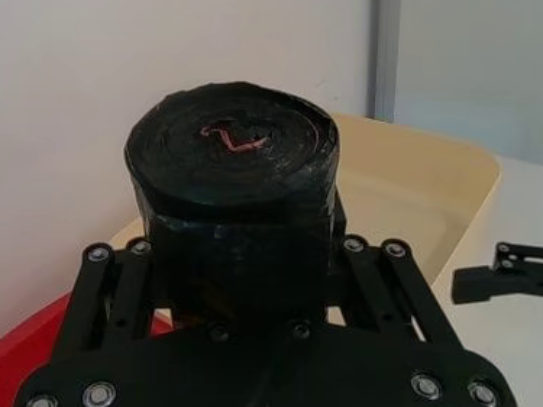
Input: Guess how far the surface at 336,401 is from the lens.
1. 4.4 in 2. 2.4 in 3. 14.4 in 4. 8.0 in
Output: 1. 4.4 in
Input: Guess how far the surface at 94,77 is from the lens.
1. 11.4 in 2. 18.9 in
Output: 2. 18.9 in
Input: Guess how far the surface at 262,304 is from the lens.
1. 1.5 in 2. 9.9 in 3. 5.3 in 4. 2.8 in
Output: 3. 5.3 in
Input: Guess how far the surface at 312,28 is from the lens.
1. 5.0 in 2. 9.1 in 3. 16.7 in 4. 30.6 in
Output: 4. 30.6 in
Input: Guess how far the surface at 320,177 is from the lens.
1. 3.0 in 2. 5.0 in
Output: 2. 5.0 in
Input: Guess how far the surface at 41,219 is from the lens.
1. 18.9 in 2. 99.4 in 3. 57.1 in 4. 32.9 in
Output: 1. 18.9 in
